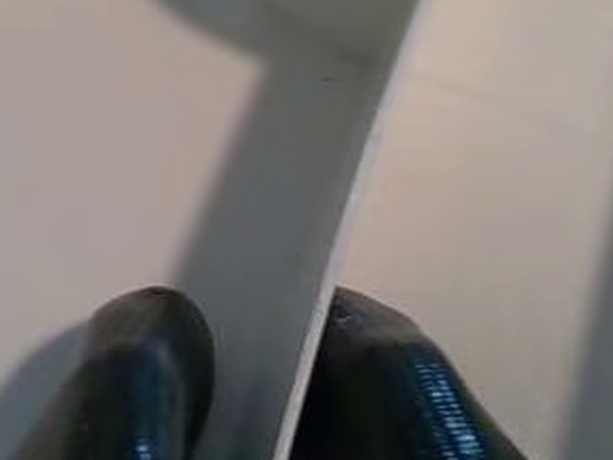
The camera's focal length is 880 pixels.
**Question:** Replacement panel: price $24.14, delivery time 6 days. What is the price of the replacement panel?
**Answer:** The replacement panel costs $24.14.

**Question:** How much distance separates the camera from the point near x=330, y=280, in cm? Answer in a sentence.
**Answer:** The depth at the point near x=330, y=280 is 9.1 centimeters.

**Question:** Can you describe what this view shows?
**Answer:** Two dark, shiny gripper fingers reach in from the bottom, on either side of a thin pale edge that runs diagonally up the picture. The surfaces around them are plain and pale, with a broad grey shadowed band to the left of the edge. The picture is somewhat blurry.

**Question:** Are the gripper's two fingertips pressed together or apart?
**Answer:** Apart

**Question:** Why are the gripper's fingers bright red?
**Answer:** The gripper's fingers aren't red; they are black or very dark.

